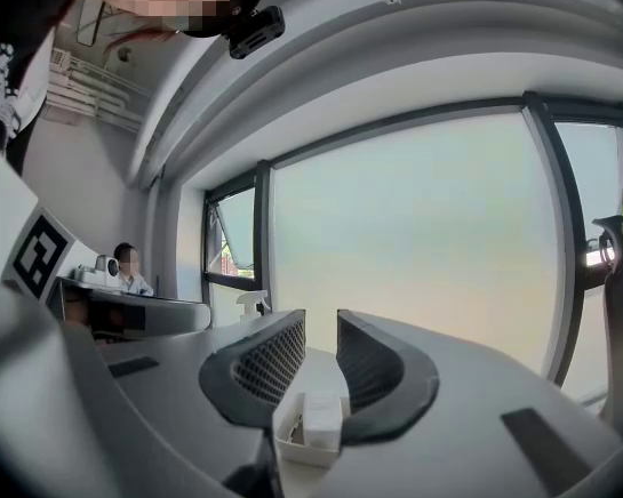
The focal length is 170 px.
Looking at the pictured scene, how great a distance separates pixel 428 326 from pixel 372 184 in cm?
72.7

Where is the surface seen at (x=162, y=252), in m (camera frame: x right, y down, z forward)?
(-1.767, 0.087, 1.736)

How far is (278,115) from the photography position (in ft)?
2.218

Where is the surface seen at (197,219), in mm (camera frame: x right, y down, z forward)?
(-1140, -267, 1548)

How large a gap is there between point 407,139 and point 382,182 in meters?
0.255

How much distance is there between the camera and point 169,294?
5.176 ft

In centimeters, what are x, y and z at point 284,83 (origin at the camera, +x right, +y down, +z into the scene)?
(-15.7, -83.8, 65.7)

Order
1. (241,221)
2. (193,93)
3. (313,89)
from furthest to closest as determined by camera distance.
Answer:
(241,221)
(193,93)
(313,89)

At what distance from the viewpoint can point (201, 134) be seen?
1.009 metres

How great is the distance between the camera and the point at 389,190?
0.743 m

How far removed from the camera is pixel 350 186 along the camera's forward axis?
85.2cm

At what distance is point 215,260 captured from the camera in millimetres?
1632

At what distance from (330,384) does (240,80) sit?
4.222 feet

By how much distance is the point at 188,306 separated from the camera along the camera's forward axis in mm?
131

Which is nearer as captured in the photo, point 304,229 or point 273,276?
point 304,229

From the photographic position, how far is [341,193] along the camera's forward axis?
0.883 meters

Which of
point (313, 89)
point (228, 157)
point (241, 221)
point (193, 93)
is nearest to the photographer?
point (313, 89)

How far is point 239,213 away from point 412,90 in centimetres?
144.9

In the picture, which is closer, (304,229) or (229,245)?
(304,229)

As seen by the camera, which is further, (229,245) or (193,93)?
(229,245)

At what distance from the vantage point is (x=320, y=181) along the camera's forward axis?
37.51 inches

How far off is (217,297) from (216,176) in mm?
1114

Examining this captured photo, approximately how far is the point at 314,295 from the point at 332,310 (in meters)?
0.130
